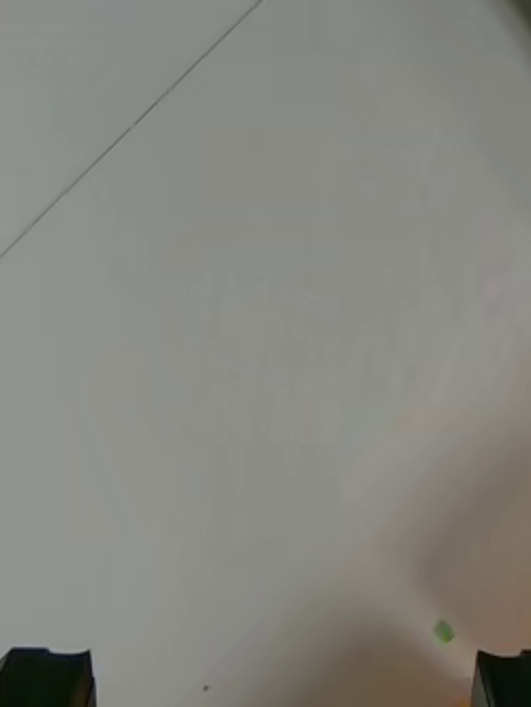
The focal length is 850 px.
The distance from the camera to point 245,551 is 27.5 cm.
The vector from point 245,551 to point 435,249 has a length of 11.3 cm.
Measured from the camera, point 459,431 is 27.7 cm away.
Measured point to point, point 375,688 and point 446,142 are 18.1 cm apart.
